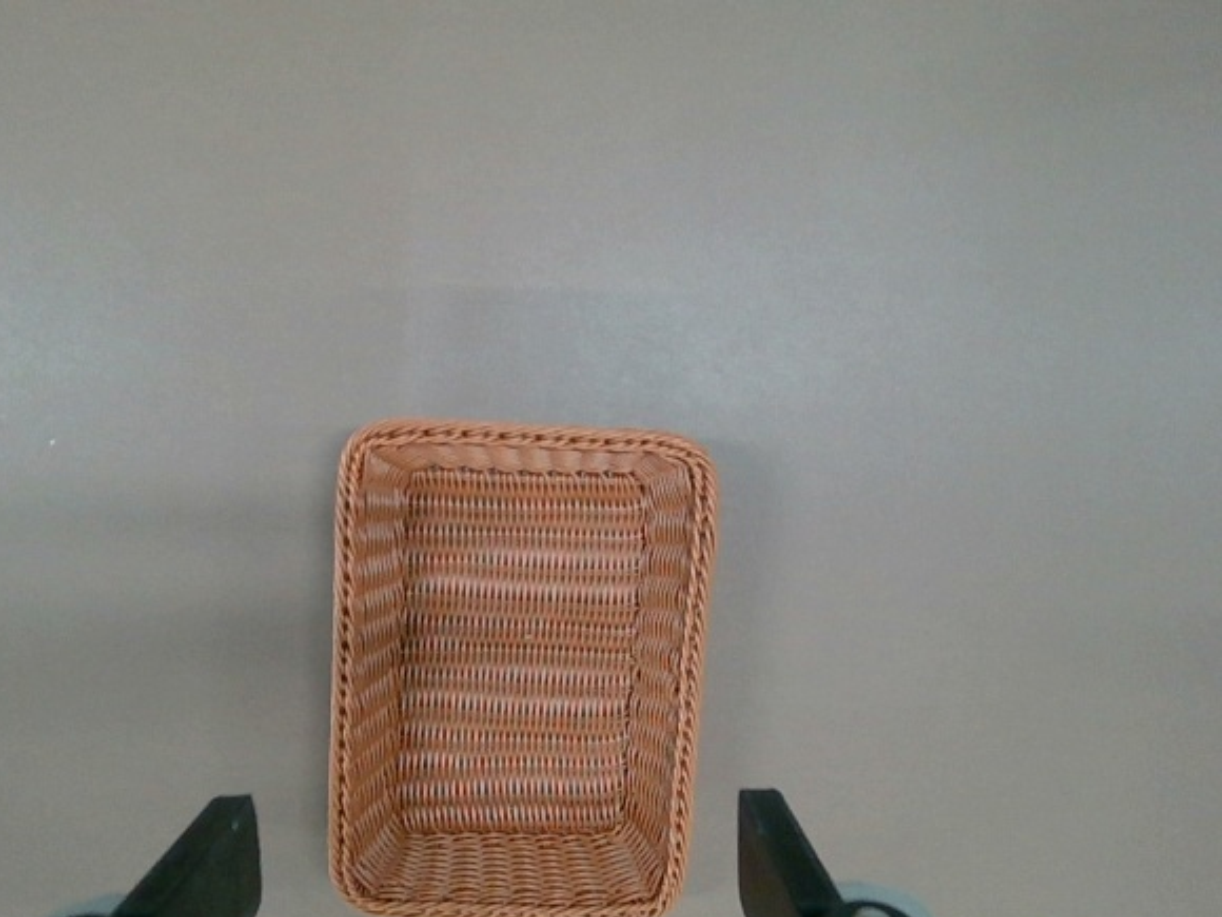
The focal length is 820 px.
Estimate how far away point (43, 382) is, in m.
0.568
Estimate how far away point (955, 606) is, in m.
0.599
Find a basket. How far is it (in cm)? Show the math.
Pixel: (527, 568)
Edge pixels: (334, 665), (698, 682)
Apparent size = √((698 − 334)² + (682 − 665)²) = 364 px
True size ≈ 24.2 cm
Depth = focal length × true size ÷ apparent size = 820 × 24.2 ÷ 364 = 54.5 cm
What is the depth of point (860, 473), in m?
0.587
